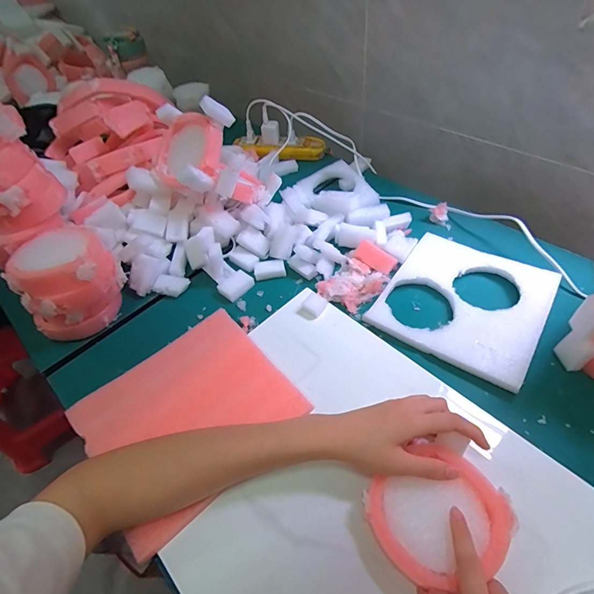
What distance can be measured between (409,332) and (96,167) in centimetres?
54.0

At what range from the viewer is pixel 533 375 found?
1.280 feet

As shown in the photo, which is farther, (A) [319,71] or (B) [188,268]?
(A) [319,71]

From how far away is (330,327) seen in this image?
0.448m

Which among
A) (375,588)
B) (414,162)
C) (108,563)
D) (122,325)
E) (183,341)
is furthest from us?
(108,563)

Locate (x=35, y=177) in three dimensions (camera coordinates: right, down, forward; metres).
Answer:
(-0.321, -0.147, 0.455)

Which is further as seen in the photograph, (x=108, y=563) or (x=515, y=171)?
(x=108, y=563)

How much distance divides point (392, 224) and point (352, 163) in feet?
0.604

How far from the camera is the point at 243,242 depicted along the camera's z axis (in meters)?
0.540

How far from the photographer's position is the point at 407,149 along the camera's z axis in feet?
2.472

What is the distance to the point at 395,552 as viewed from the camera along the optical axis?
0.281 meters

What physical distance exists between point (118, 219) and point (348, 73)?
21.64 inches

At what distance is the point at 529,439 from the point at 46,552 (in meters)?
0.408

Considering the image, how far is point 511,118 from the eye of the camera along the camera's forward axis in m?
0.577

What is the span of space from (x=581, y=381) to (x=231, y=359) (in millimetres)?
371

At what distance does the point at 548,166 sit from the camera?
581 millimetres

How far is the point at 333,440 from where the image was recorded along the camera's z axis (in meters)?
0.312

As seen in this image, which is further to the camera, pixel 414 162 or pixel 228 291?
pixel 414 162

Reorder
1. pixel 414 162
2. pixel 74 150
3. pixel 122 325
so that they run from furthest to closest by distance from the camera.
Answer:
pixel 414 162
pixel 74 150
pixel 122 325

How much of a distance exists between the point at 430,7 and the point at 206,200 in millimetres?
464

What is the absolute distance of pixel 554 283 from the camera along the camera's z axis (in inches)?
17.69

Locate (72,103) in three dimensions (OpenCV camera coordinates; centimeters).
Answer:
(-37.4, -32.1, 61.5)

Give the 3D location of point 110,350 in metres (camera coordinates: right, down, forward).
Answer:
(-0.244, 0.071, 0.484)
